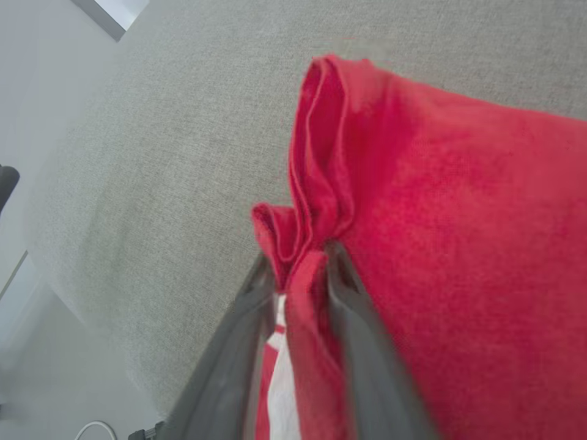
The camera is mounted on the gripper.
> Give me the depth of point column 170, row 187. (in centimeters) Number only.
23.2
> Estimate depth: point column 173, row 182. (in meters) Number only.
0.231
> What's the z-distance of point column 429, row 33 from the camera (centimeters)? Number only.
16.1
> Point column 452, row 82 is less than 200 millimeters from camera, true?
Yep.
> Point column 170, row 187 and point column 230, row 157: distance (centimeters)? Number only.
5.9
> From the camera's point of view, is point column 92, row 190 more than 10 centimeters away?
Yep.
